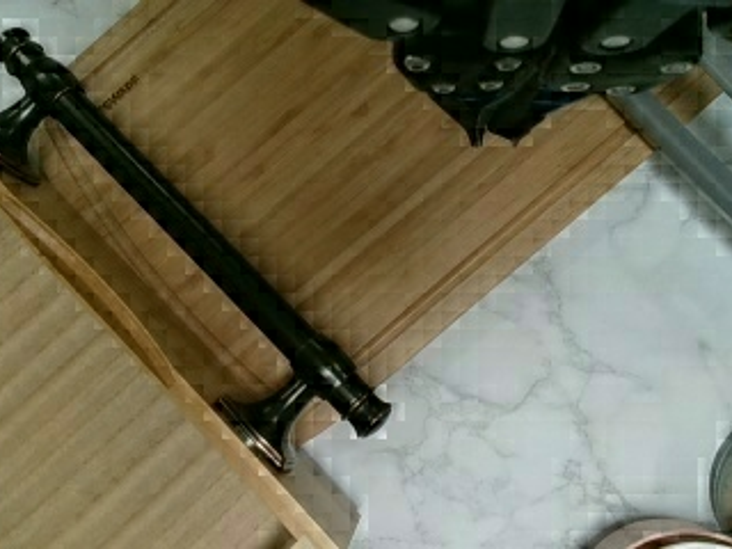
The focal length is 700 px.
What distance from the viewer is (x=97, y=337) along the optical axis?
17.71 inches

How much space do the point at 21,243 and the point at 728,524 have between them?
0.47 m

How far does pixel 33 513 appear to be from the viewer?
0.44 metres

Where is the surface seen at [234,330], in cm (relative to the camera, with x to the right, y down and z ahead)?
(-8.4, 3.6, 44.9)

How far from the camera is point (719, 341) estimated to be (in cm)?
44.1

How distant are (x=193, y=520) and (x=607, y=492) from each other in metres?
0.25

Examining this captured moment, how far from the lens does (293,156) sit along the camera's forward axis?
0.46 m

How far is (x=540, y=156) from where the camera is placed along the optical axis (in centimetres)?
44.7

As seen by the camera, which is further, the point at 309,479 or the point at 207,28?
the point at 207,28

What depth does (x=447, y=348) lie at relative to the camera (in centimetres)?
45.3

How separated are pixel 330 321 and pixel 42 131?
0.758ft

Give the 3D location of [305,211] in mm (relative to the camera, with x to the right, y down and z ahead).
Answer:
(-39, -41, 454)

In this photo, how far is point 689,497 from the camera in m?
0.43

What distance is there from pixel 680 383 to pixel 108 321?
337 millimetres

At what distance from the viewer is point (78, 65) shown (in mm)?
476

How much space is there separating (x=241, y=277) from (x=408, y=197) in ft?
0.41

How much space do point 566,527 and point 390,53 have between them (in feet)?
1.04

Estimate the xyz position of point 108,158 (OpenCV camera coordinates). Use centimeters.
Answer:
(-14.6, -6.6, 39.9)

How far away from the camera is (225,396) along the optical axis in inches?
14.42
